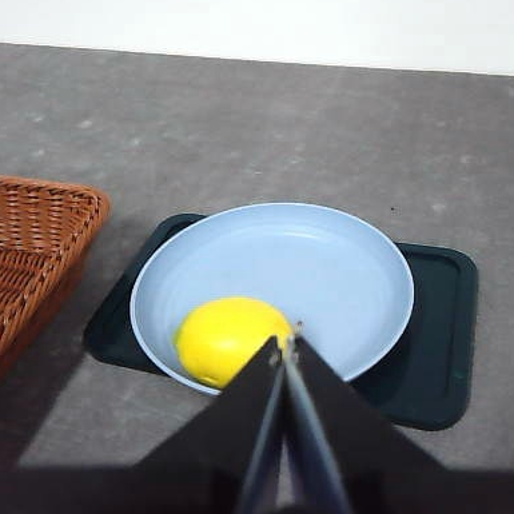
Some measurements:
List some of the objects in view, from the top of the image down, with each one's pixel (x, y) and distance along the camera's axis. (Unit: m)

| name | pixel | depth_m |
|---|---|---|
| light blue plate | [331, 271] | 0.461 |
| yellow lemon | [218, 337] | 0.358 |
| dark green tray | [423, 382] | 0.386 |

